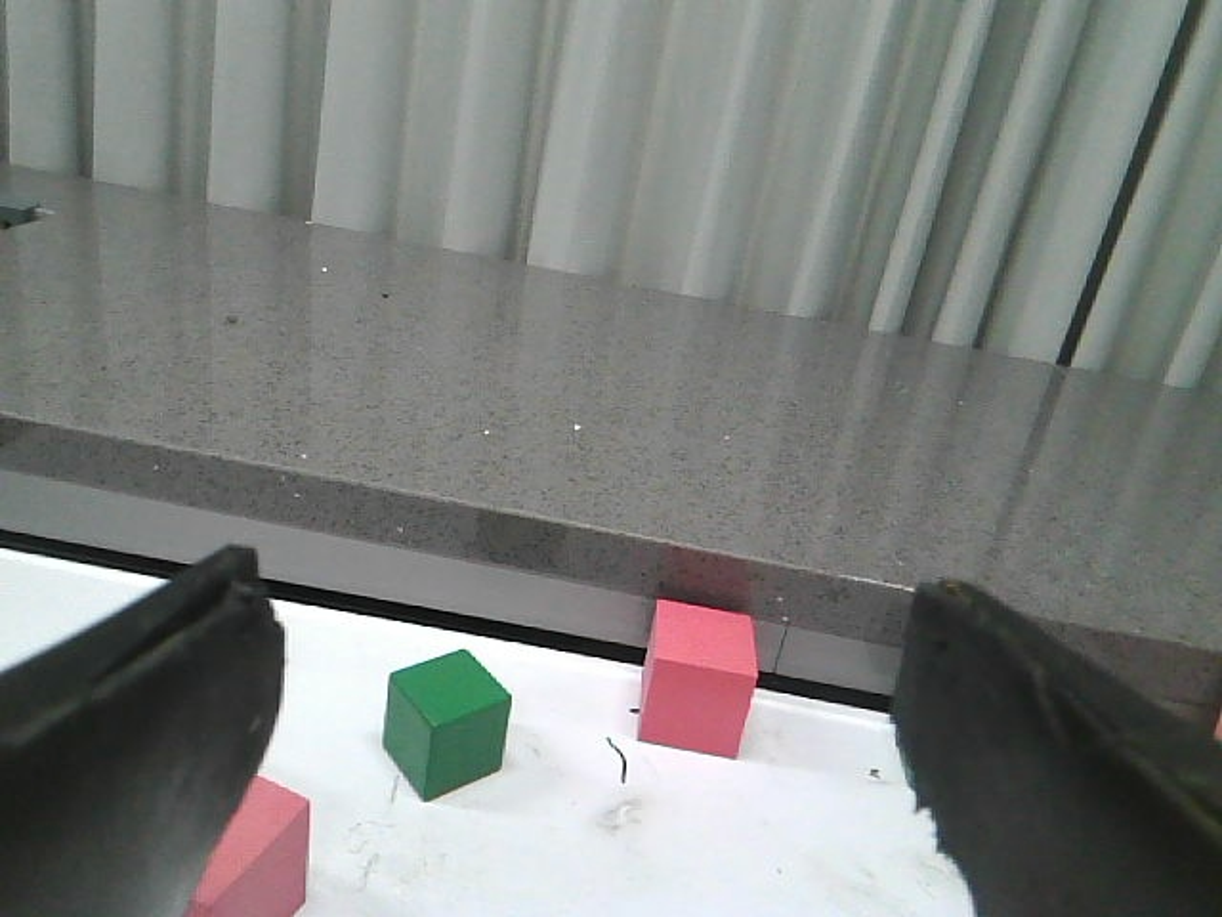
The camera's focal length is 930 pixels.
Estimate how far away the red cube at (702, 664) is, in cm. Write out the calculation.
Real size ≈ 8.1 cm
Endpoints: (687, 747), (712, 610)
Size in the image = √((712 − 687)² + (747 − 610)²) = 139 px
Depth = focal length × real size ÷ size in the image = 930 × 8.1 ÷ 139 = 54.2 cm
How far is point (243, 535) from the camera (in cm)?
61.1
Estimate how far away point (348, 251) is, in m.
1.086
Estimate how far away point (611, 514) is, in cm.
60.4
